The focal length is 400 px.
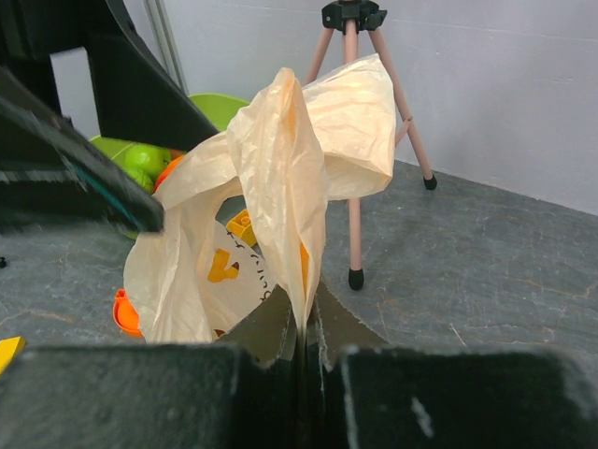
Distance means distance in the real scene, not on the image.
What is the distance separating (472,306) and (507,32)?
1.176ft

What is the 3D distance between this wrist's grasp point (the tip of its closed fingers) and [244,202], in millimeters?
537

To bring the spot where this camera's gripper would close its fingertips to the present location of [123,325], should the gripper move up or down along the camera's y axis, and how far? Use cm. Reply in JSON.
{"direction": "down", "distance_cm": 10.7}

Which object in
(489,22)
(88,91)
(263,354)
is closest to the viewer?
(263,354)

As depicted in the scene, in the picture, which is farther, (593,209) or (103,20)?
(593,209)

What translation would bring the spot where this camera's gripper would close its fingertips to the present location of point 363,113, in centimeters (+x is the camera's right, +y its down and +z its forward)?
(2.5, -6.4, 1.8)

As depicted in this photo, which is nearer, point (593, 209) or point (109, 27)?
point (109, 27)

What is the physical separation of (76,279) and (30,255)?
0.372 feet

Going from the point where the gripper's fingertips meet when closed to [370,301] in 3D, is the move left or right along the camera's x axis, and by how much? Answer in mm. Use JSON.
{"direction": "right", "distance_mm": 88}

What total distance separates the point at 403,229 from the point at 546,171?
231mm

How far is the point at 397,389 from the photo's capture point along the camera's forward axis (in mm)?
31

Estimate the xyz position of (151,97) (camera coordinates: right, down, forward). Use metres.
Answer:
(-0.083, -0.072, 0.230)

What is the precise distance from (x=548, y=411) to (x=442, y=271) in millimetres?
529

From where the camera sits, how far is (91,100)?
81.9 cm

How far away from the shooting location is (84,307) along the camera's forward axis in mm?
541

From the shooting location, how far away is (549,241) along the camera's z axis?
0.55 m

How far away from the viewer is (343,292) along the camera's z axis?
0.52 meters

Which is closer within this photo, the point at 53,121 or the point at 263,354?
the point at 263,354

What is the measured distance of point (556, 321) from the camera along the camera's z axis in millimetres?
456

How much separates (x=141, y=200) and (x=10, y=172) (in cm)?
4.7

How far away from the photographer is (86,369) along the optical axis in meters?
0.03

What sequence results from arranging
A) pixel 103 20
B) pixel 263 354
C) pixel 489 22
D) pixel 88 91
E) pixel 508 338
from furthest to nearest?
1. pixel 88 91
2. pixel 489 22
3. pixel 508 338
4. pixel 103 20
5. pixel 263 354

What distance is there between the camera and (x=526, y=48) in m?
0.52

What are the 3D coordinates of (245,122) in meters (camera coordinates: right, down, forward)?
(-0.015, -0.029, 0.116)

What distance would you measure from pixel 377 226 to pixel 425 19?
0.30 meters

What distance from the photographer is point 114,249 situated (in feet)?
2.04

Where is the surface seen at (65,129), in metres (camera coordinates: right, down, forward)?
(-0.083, -0.034, 0.145)
